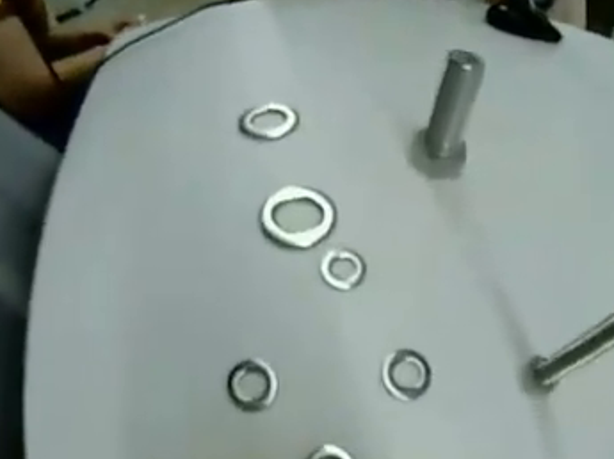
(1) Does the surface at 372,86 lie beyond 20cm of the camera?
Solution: Yes.
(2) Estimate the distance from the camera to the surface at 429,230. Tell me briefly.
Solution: Somewhere near 17.2cm.
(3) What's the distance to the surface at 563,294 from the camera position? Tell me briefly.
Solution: Depth: 15.0cm.
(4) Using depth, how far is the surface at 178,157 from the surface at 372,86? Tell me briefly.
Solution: Somewhere around 13.9cm.
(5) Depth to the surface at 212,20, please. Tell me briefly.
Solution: 35.5cm or so.
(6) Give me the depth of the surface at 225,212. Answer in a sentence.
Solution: It's roughly 18.2cm from the lens.
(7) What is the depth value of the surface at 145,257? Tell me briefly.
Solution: About 16.8cm.
